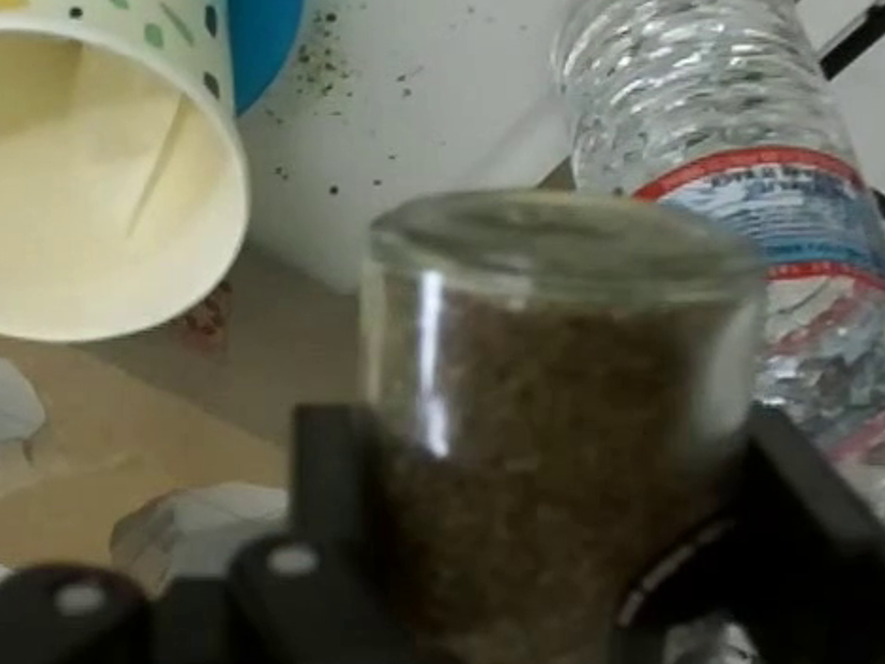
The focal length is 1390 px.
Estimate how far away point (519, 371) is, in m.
0.14
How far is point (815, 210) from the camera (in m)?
0.28
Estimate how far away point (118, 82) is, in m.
0.34
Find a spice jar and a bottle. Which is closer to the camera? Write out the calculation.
Spice jar: pixel (562, 307), depth ≈ 13.2 cm
Bottle: pixel (689, 65), depth ≈ 31.3 cm
Comparison: 13.2 < 31.3
Answer: spice jar
